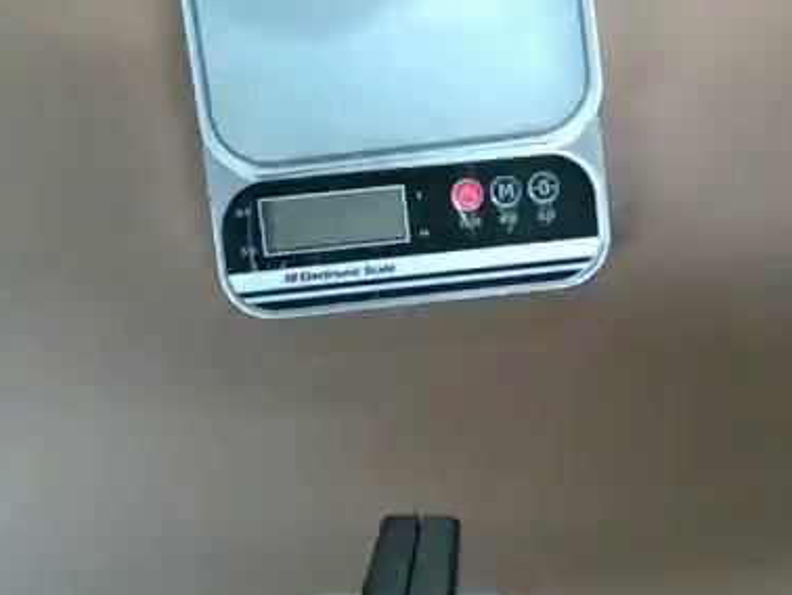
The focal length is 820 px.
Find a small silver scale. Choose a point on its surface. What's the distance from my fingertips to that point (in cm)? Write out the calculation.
Where the fingertips would meet: at (423, 560), depth: about 15.6 cm
Small silver scale: at (390, 28), depth: about 28.6 cm
Forward = object depth - fingertip depth = 28.6 - 15.6 = 13.0 cm
Right of the fingertips: about -1.8 cm
Down from the fingertips: about -14.5 cm
Straight-line distance = sqrt(forward^2 + right^2 + down^2) = sqrt(13.0^2 + (-1.8)^2 + (-14.5)^2) = 19.6 cm
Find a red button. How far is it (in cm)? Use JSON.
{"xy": [470, 195], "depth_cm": 30.6}
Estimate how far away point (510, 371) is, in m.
0.33
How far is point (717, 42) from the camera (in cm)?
33.0
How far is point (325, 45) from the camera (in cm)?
28.4
